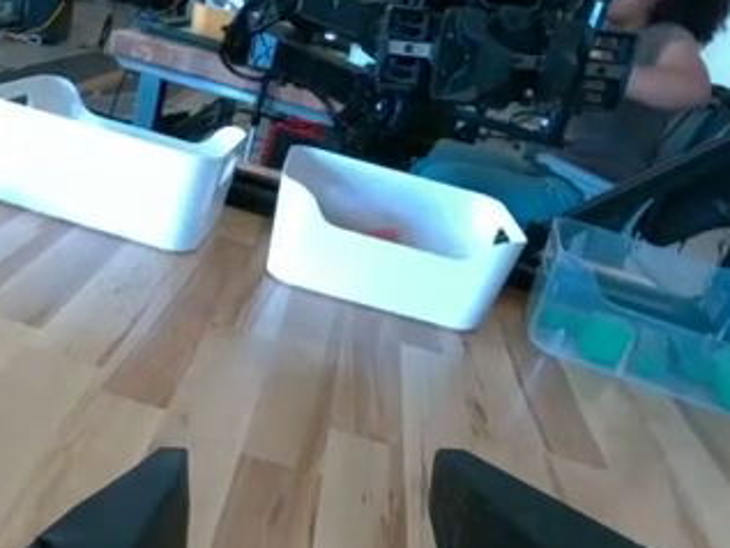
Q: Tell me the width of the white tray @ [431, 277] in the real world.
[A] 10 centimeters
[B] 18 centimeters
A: [B] 18 centimeters
